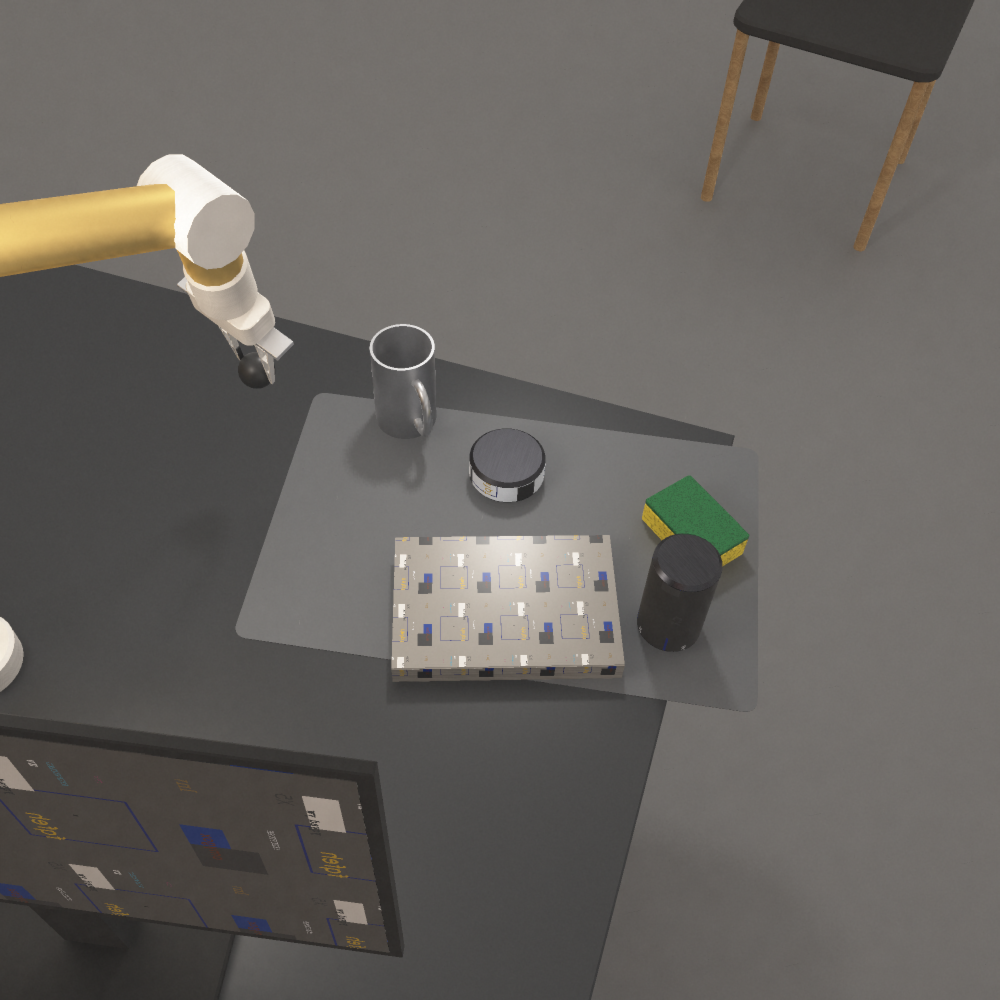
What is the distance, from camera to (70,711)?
1036 millimetres

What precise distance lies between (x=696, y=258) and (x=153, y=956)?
1.99 m

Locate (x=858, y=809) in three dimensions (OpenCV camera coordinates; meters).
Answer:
(0.566, 0.489, 1.703)

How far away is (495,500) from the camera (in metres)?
1.20

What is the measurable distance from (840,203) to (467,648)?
1983 mm

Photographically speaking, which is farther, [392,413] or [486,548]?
[392,413]

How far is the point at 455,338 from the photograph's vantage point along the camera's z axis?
2.31 metres

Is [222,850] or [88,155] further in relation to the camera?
[88,155]

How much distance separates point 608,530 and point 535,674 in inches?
7.95

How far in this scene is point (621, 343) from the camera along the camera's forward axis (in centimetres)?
231.1

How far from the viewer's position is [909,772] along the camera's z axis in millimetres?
1743

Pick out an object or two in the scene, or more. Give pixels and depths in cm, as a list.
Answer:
- can (507, 465): 118.9 cm
- mug (404, 386): 118.2 cm

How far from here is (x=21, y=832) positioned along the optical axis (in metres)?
0.65

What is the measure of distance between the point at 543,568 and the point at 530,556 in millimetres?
20

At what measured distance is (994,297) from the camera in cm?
243.5

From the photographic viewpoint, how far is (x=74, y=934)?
0.88 m

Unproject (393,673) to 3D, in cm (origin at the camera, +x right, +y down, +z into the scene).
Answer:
(-10.4, 16.9, 105.1)

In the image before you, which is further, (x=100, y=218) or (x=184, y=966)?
(x=184, y=966)
